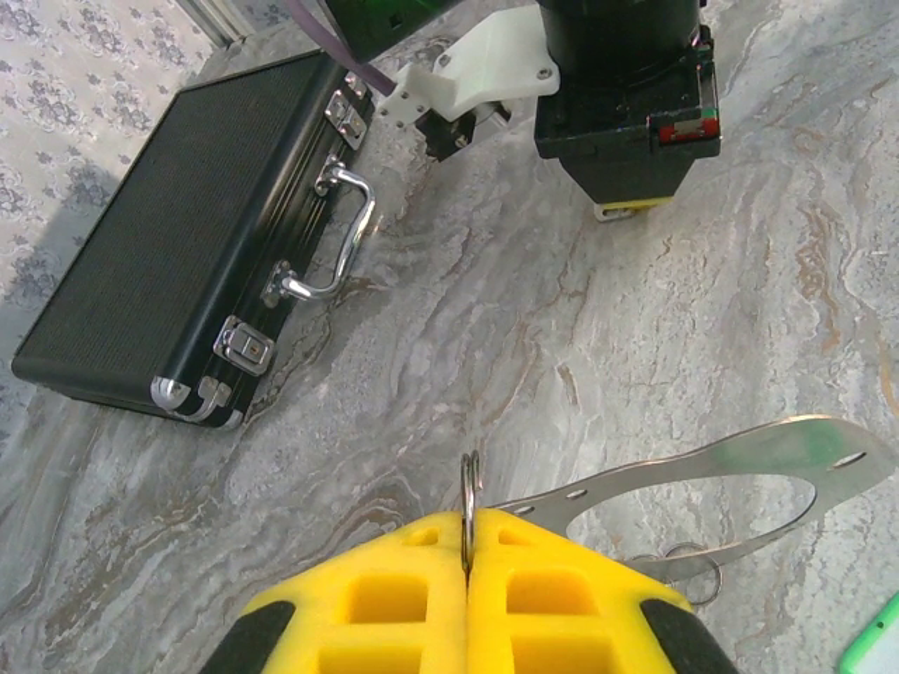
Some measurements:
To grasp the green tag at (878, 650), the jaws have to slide right.
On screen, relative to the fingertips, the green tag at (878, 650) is lower.
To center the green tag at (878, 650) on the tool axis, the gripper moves 13.9 cm right and 10.1 cm down.
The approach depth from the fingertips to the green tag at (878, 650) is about 5.3 cm.
